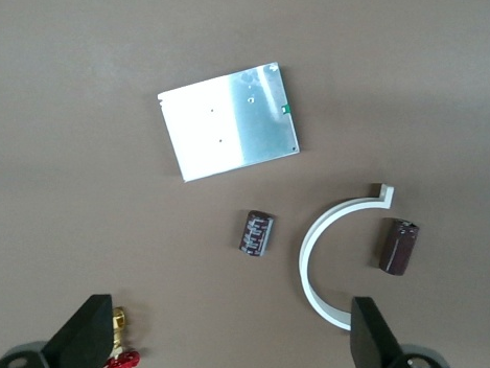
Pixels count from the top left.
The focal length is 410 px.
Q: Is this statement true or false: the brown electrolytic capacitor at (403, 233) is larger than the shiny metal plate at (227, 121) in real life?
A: False
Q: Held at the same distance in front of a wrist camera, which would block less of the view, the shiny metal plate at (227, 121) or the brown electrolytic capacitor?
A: The brown electrolytic capacitor
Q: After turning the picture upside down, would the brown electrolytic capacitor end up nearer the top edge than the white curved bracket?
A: No
